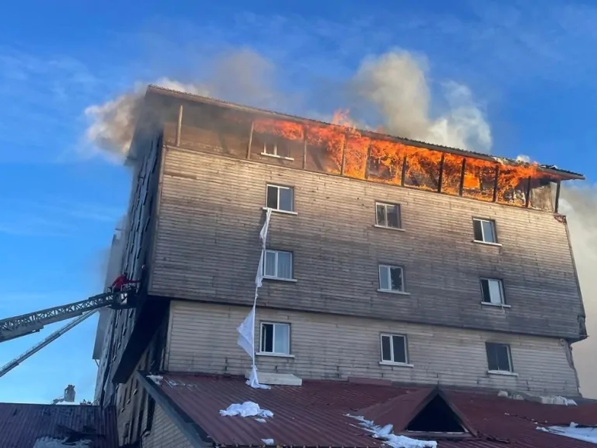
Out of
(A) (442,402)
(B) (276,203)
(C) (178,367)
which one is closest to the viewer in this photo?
(A) (442,402)

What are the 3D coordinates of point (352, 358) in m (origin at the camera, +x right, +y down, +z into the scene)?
(2.04, 5.08, 21.54)

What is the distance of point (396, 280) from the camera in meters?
23.6

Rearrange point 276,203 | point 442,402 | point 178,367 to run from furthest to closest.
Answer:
point 276,203
point 178,367
point 442,402

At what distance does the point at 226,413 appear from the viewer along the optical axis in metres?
13.3

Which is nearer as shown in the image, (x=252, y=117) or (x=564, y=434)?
(x=564, y=434)

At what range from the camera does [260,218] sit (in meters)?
22.4

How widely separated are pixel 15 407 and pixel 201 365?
1218 centimetres

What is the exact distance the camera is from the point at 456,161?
2633cm

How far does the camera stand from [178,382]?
1706 centimetres

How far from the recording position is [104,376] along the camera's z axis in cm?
3814

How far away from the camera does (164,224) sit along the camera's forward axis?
68.1 feet

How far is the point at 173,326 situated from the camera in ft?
64.2

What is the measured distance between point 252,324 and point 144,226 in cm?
743

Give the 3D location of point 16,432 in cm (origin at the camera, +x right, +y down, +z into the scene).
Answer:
(-1143, 844, 2337)

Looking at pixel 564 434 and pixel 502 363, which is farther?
pixel 502 363

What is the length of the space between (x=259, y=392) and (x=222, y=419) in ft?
15.2

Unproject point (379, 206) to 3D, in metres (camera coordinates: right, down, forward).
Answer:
(3.53, -0.76, 24.88)

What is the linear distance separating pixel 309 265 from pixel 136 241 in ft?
31.0

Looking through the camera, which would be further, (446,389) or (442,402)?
(446,389)

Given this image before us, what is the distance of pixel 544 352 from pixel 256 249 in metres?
13.4

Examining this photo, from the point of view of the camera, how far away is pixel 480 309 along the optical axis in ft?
79.3

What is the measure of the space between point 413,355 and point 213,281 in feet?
27.7
